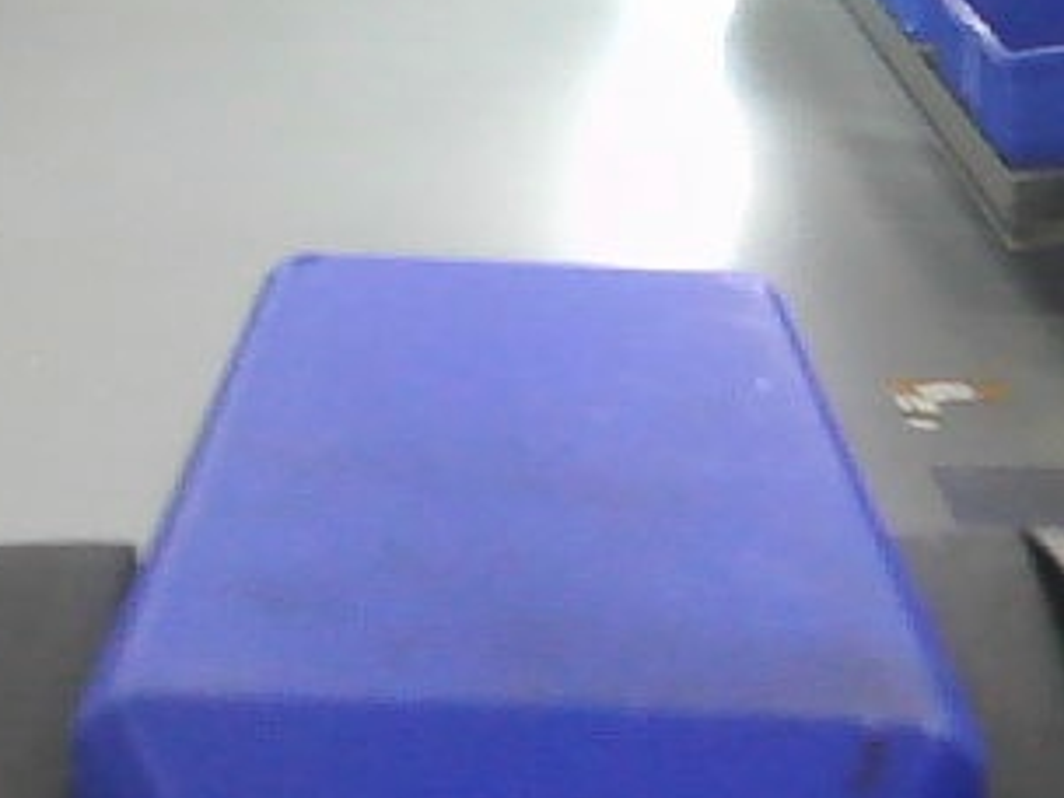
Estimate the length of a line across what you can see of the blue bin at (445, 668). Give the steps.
Real size ~ 3.8 cm
Endpoints: (99, 668), (946, 668)
Size in the image = 946 - 99 = 847 px
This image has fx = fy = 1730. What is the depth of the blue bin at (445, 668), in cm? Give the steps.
Distance from the camera = focal length * real size / size in the image = 1730 * 3.8 / 847 = 7.8 cm
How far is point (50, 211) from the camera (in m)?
2.34
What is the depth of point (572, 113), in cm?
272.6
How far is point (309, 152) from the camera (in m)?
2.55
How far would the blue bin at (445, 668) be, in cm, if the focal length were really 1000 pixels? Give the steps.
Distance from the camera = focal length * real size / size in the image = 1000 * 3.8 / 847 = 4.5 cm
